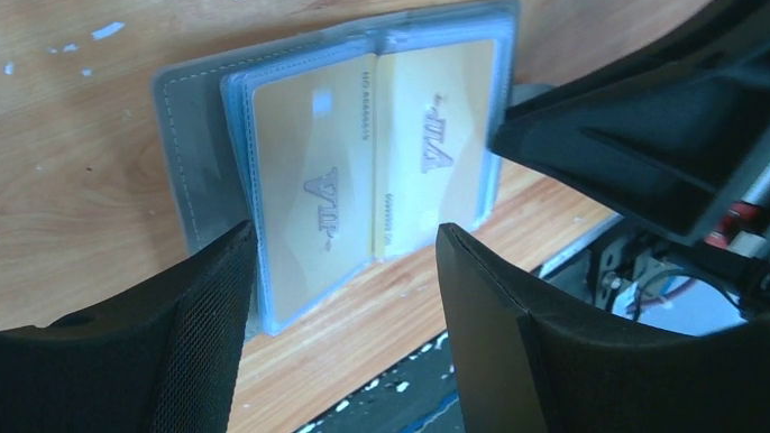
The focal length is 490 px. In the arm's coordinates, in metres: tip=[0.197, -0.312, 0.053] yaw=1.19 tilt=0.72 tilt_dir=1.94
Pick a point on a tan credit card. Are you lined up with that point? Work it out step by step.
Tan credit card: at (313, 106)
Spot straight below the gripper: (316, 201)
Gap right in the picture ≈ 0.000 m
Gap up in the picture ≈ 0.033 m
Picture right, in the arm's axes = (cos(yaw), sin(yaw)) = (cos(1.19), sin(1.19)) = (0.372, 0.928)
Picture up, in the arm's axes = (-sin(yaw), cos(yaw)) = (-0.928, 0.372)
Move = gap right · picture right + gap up · picture up = 0.000 · (0.372, 0.928) + 0.033 · (-0.928, 0.372) = (-0.031, 0.012) m
New position = tip + move = (0.197, -0.312) + (-0.031, 0.012) = (0.166, -0.300) m
Length of the move = √((-0.031)² + 0.012²) = 0.033 m
Lined up (within 0.02 m)? 0.033 ≥ 0.02, so no
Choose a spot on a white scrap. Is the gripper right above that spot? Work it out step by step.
White scrap: at (111, 29)
Spot straight below the gripper: (316, 201)
Gap right in the picture ≈ -0.053 m
Gap up in the picture ≈ 0.057 m
Picture right, in the arm's axes = (cos(yaw), sin(yaw)) = (cos(1.19), sin(1.19)) = (0.372, 0.928)
Picture up, in the arm's axes = (-sin(yaw), cos(yaw)) = (-0.928, 0.372)
Move = gap right · picture right + gap up · picture up = -0.053 · (0.372, 0.928) + 0.057 · (-0.928, 0.372) = (-0.073, -0.028) m
New position = tip + move = (0.197, -0.312) + (-0.073, -0.028) = (0.124, -0.340) m
Length of the move = √((-0.073)² + (-0.028)²) = 0.078 m
Lined up (within 0.02 m)? 0.078 ≥ 0.02, so no
